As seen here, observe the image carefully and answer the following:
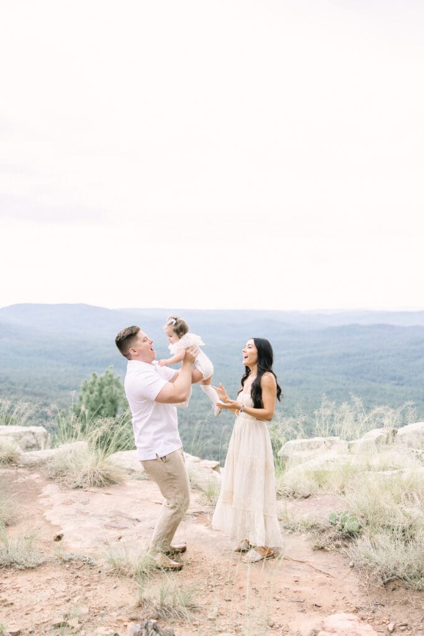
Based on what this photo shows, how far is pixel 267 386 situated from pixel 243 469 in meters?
0.79

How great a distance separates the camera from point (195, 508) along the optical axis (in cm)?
575

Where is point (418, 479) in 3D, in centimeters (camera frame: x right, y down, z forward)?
(226, 177, 549)

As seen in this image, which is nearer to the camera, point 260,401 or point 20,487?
point 260,401

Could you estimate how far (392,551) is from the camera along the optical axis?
4031 millimetres

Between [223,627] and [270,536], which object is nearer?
[223,627]

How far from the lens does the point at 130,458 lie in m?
7.68

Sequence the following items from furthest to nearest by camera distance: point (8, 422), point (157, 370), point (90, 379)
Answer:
point (90, 379), point (8, 422), point (157, 370)

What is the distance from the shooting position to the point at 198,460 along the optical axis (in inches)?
328

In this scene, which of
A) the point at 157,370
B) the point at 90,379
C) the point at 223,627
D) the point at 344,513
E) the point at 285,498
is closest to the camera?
the point at 223,627

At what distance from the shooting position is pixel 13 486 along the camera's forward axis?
6418mm

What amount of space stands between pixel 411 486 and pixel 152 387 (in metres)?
3.42

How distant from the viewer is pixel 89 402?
1611 centimetres

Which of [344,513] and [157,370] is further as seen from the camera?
[344,513]

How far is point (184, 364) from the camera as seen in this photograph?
12.2 feet

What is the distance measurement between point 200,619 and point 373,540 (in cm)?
198

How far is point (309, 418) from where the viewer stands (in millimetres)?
8289

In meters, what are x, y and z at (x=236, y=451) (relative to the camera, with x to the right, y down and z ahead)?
(0.22, 1.20, 4.50)

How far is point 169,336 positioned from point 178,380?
38 cm

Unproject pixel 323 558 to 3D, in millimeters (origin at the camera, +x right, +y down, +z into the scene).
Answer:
(996, 2150, 4492)

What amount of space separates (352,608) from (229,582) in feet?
3.05

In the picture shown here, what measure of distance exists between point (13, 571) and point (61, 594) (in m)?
0.63

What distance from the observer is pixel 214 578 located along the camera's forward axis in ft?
13.1
